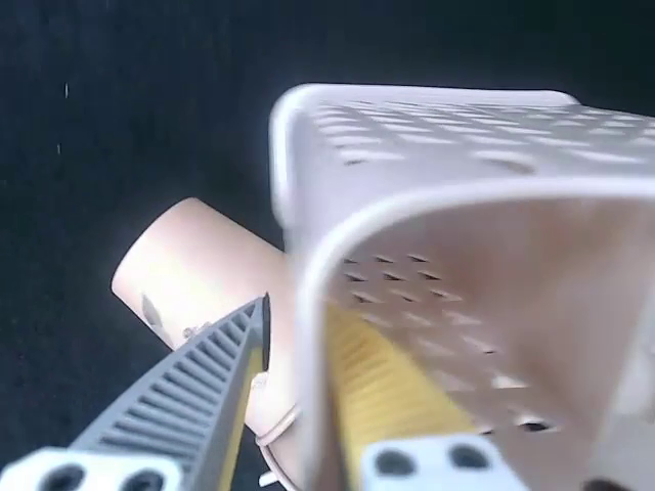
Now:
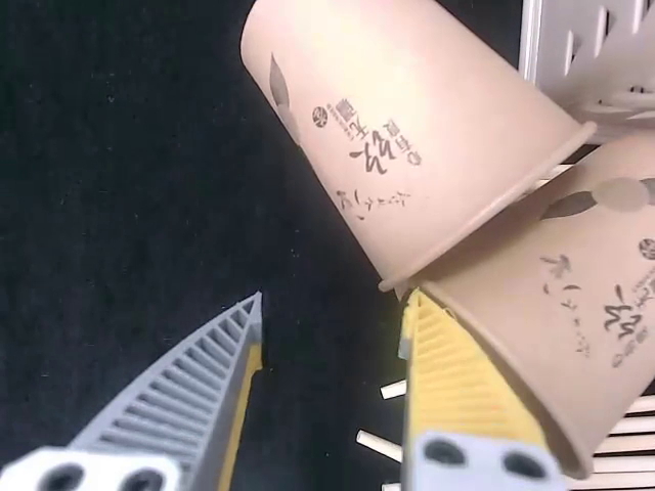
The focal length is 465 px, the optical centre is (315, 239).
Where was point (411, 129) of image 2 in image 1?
hidden
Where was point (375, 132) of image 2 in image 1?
hidden
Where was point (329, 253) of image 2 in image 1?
hidden
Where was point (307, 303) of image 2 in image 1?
hidden
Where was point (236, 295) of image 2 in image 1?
hidden
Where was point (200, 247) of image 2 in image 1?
hidden
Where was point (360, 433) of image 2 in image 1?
out of view
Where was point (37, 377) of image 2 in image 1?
out of view
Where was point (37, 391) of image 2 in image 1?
out of view
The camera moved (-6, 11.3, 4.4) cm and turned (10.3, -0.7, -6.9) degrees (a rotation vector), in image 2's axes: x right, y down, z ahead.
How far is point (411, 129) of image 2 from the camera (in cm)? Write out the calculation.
In image 1: hidden, so can't triangulate
Depth ≈ 11.4 cm
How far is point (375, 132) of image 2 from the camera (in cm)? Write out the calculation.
In image 1: hidden, so can't triangulate
Depth ≈ 11.9 cm
